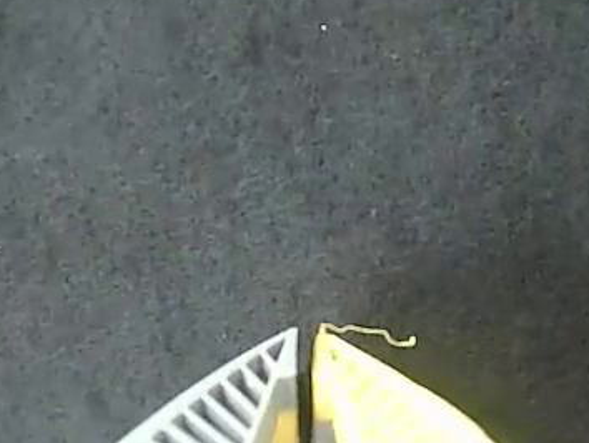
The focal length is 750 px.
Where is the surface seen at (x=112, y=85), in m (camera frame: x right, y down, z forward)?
(-0.045, -0.033, 0.192)

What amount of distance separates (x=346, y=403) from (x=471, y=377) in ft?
0.140

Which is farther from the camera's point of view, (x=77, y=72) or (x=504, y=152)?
(x=77, y=72)

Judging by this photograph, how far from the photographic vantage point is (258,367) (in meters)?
0.124

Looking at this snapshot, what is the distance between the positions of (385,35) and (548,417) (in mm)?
84

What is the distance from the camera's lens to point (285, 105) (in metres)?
0.168

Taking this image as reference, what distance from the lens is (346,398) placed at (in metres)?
0.114

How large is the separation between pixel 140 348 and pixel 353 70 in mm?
81

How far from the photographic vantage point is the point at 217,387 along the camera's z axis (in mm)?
117

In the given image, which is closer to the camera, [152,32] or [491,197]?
[491,197]

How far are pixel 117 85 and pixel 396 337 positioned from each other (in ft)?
0.310

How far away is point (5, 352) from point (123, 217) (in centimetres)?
4.9

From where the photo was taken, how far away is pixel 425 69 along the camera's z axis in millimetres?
153

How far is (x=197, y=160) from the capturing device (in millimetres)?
178

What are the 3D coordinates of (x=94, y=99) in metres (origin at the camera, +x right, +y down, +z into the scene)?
(-0.050, -0.030, 0.194)

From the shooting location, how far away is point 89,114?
195 mm

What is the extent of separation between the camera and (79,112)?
0.196 m

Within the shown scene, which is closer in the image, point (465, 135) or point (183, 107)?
point (465, 135)

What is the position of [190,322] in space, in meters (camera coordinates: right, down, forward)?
(-0.024, 0.023, 0.173)

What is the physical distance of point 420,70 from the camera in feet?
0.504

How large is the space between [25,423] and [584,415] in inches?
5.32
